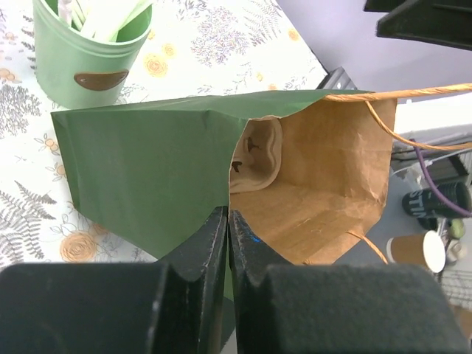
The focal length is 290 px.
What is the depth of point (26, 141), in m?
0.34
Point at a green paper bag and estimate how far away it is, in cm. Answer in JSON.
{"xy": [148, 165], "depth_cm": 18.9}
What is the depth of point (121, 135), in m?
0.21
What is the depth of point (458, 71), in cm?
60.8
